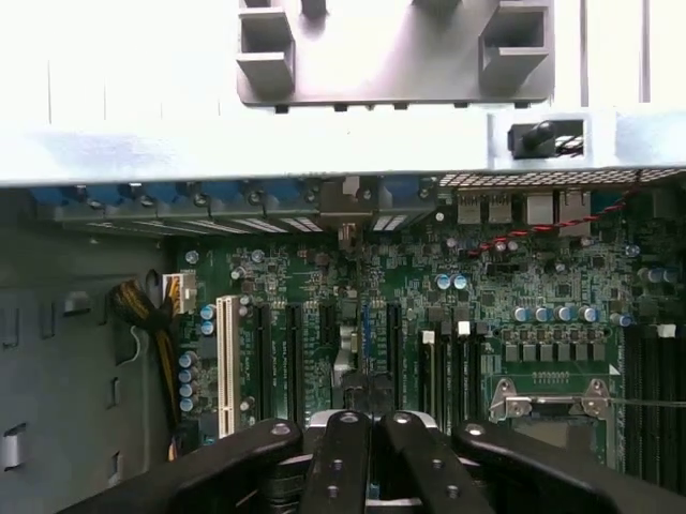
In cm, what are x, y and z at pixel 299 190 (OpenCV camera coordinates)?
(-1.5, -2.5, 14.8)

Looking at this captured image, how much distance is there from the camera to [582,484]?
3.17 inches

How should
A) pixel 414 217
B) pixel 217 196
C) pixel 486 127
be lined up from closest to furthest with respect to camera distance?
1. pixel 486 127
2. pixel 217 196
3. pixel 414 217

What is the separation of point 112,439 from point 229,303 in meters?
0.091

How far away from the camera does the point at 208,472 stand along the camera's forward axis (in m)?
0.084

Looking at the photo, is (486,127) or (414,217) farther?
(414,217)

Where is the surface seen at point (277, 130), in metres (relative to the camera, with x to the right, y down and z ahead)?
(-0.017, -0.035, 0.112)

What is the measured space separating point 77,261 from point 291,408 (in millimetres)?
146

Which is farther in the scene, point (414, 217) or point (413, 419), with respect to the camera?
point (414, 217)

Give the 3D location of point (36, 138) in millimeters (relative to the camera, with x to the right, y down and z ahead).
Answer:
(-84, -34, 115)

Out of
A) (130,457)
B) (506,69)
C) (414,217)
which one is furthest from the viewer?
(506,69)

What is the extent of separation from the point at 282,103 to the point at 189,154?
0.184m

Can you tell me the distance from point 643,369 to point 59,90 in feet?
1.374

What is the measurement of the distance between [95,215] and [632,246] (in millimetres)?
286

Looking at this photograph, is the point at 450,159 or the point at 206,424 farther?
the point at 206,424

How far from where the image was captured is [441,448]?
0.313 ft

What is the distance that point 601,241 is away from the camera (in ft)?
0.837

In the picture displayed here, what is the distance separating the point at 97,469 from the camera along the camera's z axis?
0.196 metres

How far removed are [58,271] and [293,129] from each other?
0.414ft

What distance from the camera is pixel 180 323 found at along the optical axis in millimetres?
266

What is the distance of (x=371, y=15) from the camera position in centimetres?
27.5

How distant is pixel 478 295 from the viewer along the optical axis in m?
0.258

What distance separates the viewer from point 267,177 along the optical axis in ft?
0.372
